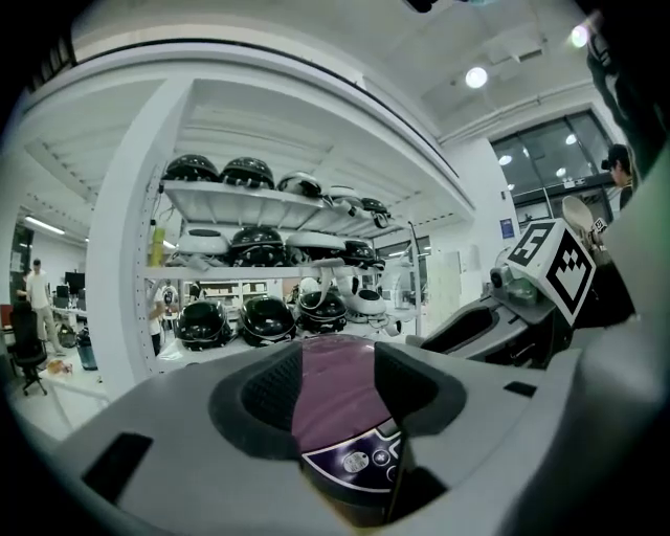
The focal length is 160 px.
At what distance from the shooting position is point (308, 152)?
1678 mm

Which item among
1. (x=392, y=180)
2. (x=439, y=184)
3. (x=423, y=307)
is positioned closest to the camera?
(x=439, y=184)

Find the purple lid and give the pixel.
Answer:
(335, 387)

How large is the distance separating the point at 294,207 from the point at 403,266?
1.022m

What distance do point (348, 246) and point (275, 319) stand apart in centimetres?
68.7

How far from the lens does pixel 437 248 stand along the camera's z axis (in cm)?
408.7

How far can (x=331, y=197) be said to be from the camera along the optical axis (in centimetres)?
102.1

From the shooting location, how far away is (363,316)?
3.717 ft

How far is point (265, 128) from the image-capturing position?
4.029ft

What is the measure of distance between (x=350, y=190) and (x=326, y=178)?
4.053 feet

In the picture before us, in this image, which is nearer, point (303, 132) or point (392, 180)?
point (303, 132)

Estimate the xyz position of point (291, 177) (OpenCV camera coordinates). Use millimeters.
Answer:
(-280, -543, 884)

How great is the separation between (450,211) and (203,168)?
188.69 inches

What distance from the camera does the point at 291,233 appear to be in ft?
4.655

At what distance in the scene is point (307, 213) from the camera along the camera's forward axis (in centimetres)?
109.1

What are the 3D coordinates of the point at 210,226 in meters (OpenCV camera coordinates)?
(-0.995, -0.308, 1.042)

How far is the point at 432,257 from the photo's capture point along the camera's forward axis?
13.134ft
